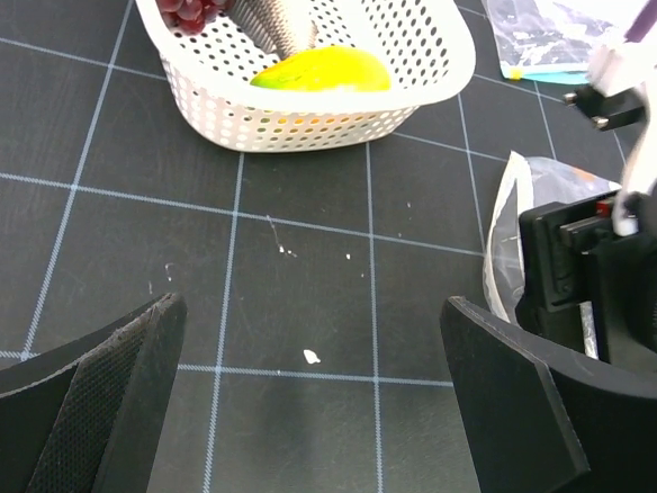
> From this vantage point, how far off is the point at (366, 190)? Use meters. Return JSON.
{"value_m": 0.358}
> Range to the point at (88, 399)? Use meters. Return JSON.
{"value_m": 0.087}
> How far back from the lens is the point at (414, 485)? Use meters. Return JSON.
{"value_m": 0.272}
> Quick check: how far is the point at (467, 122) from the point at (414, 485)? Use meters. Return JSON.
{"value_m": 0.328}
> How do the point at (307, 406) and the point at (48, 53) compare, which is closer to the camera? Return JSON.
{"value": "point at (307, 406)"}
